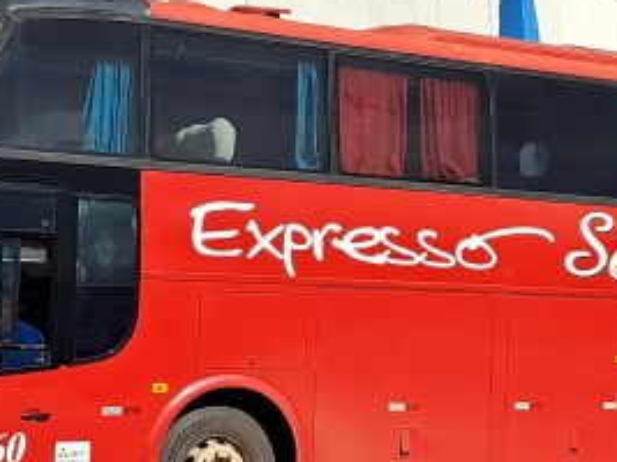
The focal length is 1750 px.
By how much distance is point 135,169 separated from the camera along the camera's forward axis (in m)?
12.3

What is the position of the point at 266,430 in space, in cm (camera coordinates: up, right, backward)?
(-150, -31, -1317)

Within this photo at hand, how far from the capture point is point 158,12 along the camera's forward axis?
12.6 meters

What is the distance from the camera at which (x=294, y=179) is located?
43.1 ft

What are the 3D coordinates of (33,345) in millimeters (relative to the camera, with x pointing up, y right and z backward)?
(-765, -1836, -11807)

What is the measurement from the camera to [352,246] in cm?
1344

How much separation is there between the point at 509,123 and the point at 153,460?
4.29m

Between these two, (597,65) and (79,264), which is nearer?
(79,264)

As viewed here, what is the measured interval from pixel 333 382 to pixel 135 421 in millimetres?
1788

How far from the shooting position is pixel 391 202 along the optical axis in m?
13.6

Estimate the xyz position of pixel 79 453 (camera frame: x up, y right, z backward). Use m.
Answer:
(-1.51, -1.55, -11.94)

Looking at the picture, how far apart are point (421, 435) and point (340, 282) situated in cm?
142

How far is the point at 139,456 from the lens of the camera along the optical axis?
12.2 meters

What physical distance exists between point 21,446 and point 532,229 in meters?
4.88

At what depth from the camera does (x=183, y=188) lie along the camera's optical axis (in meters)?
12.5

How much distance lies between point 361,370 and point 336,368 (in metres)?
0.25

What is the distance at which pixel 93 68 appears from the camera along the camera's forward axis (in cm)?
1223

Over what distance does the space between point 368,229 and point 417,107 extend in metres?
1.13

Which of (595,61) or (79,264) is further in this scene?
(595,61)

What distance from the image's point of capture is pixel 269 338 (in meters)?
13.0
